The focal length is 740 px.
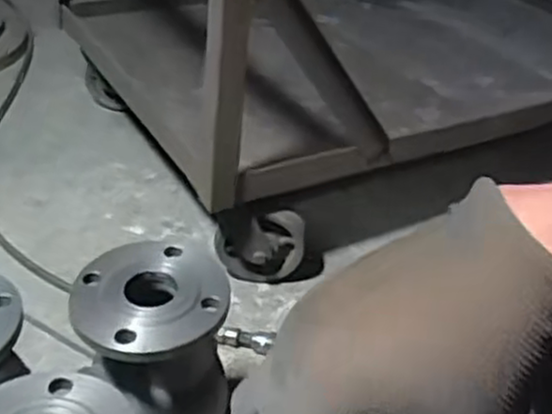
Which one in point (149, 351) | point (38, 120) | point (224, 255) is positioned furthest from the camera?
point (38, 120)

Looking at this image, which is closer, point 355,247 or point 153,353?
point 153,353

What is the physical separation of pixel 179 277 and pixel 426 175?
824 millimetres

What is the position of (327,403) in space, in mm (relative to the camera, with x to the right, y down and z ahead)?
(18, 66, 265)

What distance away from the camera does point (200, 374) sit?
81.1 centimetres

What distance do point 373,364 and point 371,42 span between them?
144.1cm

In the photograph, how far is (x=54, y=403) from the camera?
0.636m

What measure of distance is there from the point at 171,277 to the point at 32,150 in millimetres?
810

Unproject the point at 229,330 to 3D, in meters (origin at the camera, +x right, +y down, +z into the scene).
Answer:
(-0.065, 0.171, 1.077)

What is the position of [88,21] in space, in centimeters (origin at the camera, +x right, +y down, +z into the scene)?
(-37.5, -37.2, 144.4)

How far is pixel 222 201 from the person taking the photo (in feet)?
3.348

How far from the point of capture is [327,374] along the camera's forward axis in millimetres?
267

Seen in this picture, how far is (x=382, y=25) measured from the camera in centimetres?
170.2

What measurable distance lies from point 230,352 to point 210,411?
218 mm

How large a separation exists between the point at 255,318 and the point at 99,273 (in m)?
0.400

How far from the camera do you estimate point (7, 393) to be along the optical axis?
0.641m

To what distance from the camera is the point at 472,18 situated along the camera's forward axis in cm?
180.9

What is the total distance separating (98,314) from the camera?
0.725 meters

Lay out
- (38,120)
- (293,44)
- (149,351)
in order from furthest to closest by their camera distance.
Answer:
1. (38,120)
2. (293,44)
3. (149,351)

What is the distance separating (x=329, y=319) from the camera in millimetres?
273

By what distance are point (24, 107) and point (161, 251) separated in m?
0.979

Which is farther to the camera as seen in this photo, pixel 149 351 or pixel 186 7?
pixel 186 7
